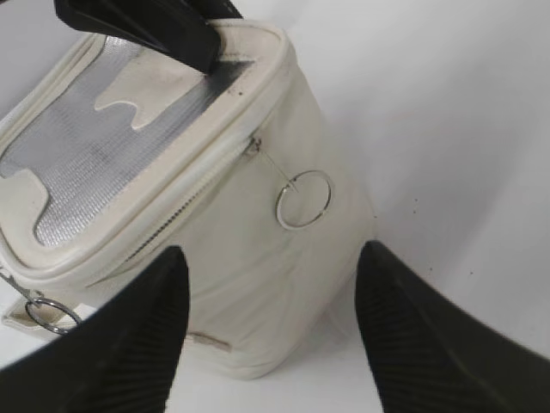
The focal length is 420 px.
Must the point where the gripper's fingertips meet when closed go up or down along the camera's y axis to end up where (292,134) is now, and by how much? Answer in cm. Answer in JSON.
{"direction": "up", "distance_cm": 5.0}

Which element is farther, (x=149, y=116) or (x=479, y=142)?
(x=479, y=142)

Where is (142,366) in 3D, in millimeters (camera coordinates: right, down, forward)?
(-27, 35, 84)

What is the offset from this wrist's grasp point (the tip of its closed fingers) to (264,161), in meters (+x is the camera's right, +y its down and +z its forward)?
(-0.004, -0.038, 0.051)

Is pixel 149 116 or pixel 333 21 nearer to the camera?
pixel 149 116

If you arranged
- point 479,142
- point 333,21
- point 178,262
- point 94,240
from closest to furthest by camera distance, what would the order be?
point 178,262
point 94,240
point 479,142
point 333,21

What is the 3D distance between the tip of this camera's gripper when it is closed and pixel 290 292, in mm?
99

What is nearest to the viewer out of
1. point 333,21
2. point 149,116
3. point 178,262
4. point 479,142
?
point 178,262

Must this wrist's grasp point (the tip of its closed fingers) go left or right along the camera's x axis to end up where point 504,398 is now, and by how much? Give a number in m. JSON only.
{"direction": "right", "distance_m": 0.031}

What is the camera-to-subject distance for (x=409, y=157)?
11.00 inches

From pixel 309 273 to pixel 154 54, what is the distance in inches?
5.79

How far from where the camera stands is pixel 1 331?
383mm

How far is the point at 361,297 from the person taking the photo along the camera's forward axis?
0.114m

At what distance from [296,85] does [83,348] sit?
131mm

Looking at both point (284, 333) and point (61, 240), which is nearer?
point (61, 240)

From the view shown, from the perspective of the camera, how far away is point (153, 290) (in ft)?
0.301

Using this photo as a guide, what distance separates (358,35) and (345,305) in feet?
0.817

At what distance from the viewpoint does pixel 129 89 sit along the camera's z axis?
22.1 centimetres

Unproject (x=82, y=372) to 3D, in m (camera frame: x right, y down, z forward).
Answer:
(-0.030, 0.028, 0.065)

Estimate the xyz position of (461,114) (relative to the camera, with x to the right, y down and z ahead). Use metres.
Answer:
(0.121, -0.050, 0.279)

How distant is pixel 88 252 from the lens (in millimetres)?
145

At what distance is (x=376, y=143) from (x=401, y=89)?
52mm

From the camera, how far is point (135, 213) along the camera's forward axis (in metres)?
0.146

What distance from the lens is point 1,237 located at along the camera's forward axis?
0.179 metres

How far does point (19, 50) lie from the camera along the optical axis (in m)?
0.761

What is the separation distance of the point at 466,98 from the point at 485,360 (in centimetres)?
25.4

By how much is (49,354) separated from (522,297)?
0.198 meters
